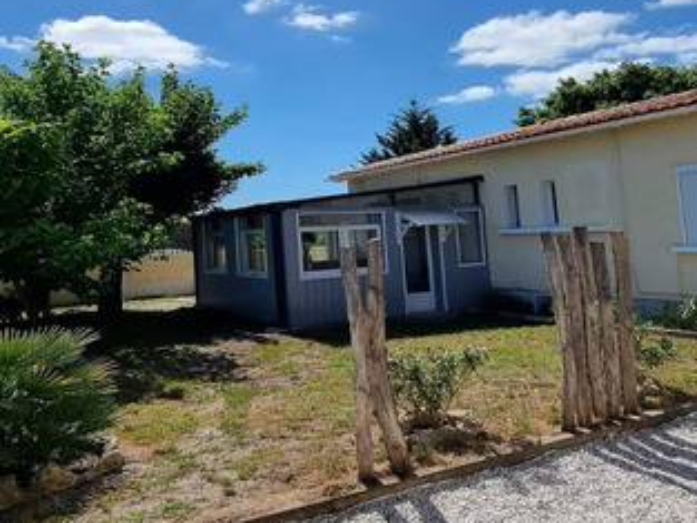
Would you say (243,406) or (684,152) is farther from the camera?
(684,152)

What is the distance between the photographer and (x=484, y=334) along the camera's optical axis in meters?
13.0

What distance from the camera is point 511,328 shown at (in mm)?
13630

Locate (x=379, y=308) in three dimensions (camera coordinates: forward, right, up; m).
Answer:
(5.40, 0.27, -0.35)

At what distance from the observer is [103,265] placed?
1347 centimetres

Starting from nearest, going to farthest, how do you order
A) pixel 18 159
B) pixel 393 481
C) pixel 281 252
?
pixel 393 481
pixel 18 159
pixel 281 252

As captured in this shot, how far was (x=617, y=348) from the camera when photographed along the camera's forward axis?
6.70 metres

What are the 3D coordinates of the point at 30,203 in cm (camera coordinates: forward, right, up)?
(1164, -554, 107)

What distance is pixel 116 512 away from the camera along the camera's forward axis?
539cm

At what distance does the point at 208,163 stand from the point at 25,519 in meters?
16.4

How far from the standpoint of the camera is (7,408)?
5731 millimetres

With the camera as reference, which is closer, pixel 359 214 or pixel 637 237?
pixel 637 237

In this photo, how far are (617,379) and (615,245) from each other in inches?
54.6

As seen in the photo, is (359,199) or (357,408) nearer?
(357,408)

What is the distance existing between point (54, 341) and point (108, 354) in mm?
7311

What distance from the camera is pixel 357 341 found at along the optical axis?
548cm

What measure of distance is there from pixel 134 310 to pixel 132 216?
31.4 ft

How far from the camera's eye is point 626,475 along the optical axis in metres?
5.52

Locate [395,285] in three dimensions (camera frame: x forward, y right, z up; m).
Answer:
(16.07, 1.18, -0.52)

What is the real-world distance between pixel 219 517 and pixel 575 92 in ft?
108

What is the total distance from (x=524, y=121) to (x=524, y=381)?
30898 millimetres

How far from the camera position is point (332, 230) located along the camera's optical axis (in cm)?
1568

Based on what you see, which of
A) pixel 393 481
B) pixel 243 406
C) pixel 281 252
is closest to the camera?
pixel 393 481
